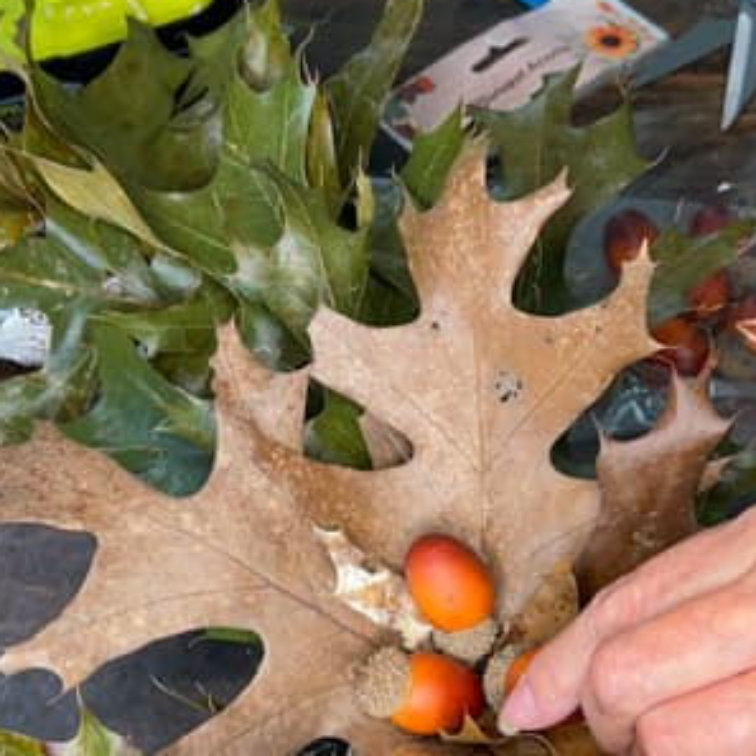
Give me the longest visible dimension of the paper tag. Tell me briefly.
Probably 104 mm.

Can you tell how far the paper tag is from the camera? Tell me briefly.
It's roughly 1026 mm from the lens.

